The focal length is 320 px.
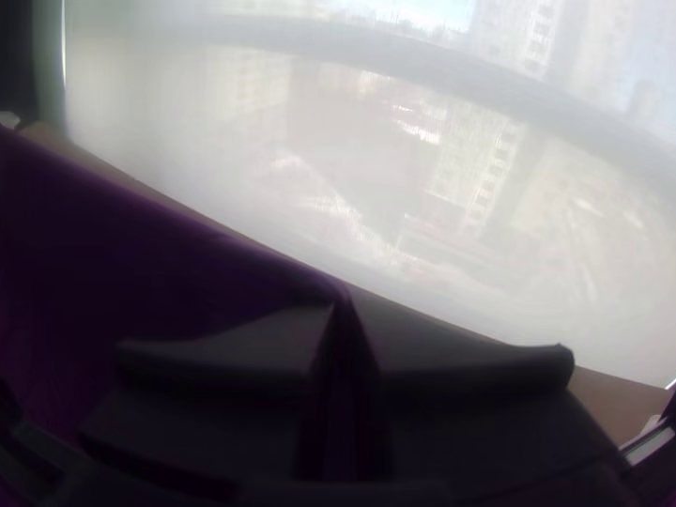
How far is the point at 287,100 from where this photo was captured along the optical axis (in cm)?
45.0

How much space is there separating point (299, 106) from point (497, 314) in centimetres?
45.7

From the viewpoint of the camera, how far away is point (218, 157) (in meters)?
0.57

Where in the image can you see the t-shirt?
[110, 254]

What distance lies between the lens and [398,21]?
318 millimetres

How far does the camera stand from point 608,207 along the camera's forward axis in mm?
314

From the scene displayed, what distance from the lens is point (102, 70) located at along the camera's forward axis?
0.58 meters

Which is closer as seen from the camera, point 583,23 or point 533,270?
point 583,23

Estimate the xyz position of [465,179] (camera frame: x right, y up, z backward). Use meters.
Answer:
(0.169, 0.095, -0.398)

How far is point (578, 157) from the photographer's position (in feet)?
1.00

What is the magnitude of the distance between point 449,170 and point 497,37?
18.9 centimetres

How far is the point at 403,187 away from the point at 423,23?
0.751 ft

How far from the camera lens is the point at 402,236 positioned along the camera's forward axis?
485 mm

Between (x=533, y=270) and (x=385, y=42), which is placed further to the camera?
(x=533, y=270)

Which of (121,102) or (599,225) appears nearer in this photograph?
(599,225)

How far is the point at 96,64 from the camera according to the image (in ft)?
1.89

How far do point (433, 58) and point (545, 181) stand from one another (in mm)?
213

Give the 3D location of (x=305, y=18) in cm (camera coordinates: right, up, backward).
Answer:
(-4.8, 32.6, -36.2)
